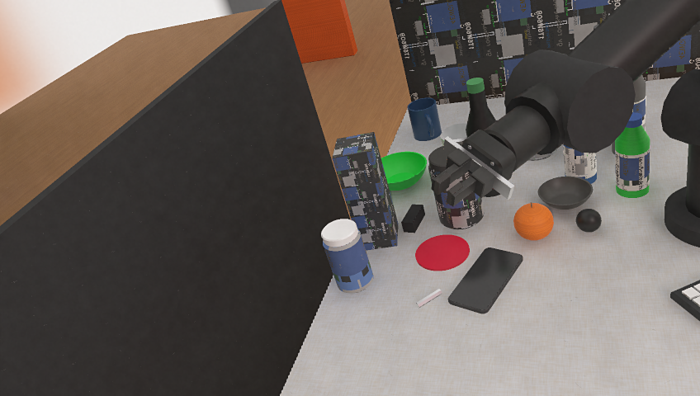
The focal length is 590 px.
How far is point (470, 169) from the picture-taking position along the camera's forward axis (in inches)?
27.18

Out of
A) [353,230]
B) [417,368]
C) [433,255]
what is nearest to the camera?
[417,368]

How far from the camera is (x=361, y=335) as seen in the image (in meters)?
0.92

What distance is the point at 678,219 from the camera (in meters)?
0.90

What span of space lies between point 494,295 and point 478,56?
825 mm

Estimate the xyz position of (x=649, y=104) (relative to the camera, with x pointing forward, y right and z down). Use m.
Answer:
(1.277, 0.652, -0.204)

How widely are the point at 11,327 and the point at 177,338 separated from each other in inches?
13.38

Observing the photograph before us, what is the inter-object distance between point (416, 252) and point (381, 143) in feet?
5.83

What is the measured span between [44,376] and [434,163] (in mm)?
679

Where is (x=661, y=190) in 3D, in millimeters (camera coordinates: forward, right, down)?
(1025, 545, -14)

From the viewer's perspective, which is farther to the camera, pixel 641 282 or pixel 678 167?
pixel 678 167

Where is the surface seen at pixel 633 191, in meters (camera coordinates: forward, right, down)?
(1.020, 0.494, -0.011)

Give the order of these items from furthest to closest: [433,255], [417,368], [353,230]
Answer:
[433,255]
[353,230]
[417,368]

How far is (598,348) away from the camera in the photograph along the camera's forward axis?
30.92 inches

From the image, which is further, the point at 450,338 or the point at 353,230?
the point at 353,230

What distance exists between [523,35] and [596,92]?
85.2 centimetres

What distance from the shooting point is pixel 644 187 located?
101.6 cm

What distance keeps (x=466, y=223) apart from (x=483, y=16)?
2.162 feet

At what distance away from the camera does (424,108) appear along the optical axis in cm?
142.3

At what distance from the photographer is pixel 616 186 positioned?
1.05m

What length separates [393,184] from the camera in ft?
3.94

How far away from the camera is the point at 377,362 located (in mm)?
863
